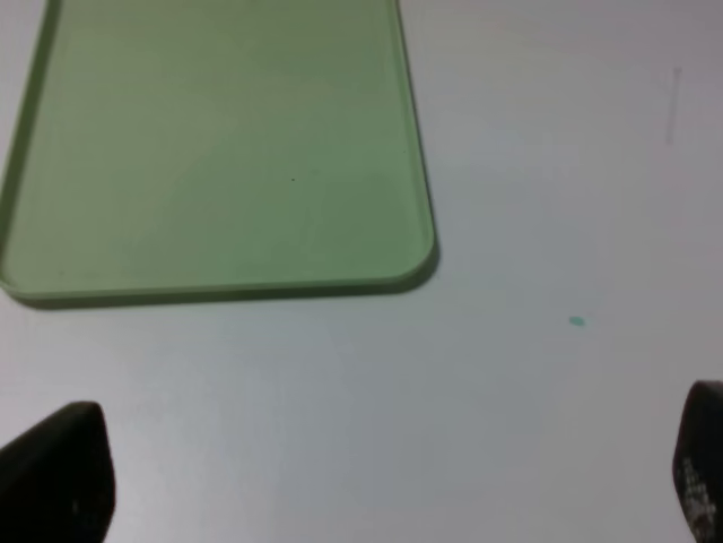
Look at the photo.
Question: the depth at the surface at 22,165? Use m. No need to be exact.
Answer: ~0.43 m

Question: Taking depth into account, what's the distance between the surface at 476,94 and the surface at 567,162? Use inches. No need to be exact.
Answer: ~3 in

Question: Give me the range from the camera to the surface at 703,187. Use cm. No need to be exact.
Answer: ~44 cm

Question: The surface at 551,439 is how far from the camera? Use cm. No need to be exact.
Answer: ~35 cm

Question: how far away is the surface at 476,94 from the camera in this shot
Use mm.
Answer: ~478 mm

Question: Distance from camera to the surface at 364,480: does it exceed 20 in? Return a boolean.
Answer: False

